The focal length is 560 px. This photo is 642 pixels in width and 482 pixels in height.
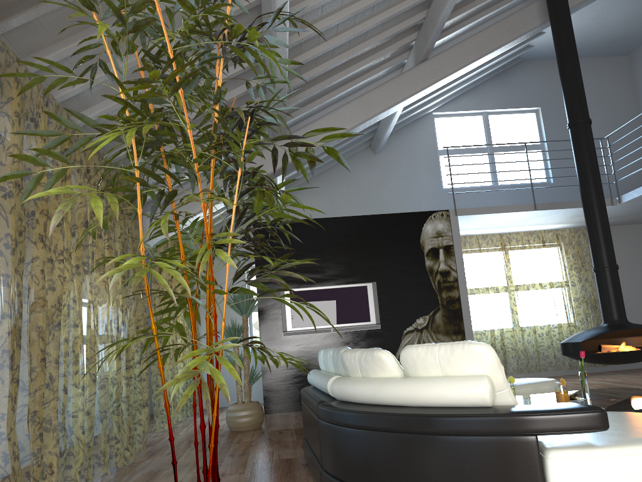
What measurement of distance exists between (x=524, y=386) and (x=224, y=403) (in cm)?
545

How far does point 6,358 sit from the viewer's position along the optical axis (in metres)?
6.06

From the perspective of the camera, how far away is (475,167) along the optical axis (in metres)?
10.1

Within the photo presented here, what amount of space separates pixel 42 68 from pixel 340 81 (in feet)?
16.4

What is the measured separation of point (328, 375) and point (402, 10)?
3954mm

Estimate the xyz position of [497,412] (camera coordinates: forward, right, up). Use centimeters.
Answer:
(212, 67, -65)

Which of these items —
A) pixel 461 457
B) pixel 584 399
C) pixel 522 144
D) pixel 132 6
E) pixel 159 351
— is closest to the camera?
pixel 132 6

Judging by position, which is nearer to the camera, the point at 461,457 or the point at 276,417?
the point at 461,457

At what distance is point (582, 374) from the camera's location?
12.7ft

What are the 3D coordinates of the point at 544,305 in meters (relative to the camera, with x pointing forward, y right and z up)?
(19.24, 7.74, -2.22)

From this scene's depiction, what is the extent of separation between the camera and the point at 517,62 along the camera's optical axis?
10.4m

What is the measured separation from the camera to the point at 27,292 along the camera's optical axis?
22.1ft

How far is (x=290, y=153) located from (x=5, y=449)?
5.46m

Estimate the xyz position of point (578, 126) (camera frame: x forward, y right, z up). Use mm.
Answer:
(6099, 2830, 1255)

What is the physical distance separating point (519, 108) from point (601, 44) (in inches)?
72.6

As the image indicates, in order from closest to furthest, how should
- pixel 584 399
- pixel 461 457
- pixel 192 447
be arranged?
1. pixel 461 457
2. pixel 584 399
3. pixel 192 447

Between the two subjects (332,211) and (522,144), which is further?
(522,144)

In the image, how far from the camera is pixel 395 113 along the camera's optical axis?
8195mm

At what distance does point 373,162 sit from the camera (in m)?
9.89

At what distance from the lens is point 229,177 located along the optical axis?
2182mm

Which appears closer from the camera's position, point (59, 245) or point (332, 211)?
point (332, 211)

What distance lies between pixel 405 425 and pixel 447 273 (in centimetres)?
574

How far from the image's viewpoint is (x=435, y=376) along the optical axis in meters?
2.39
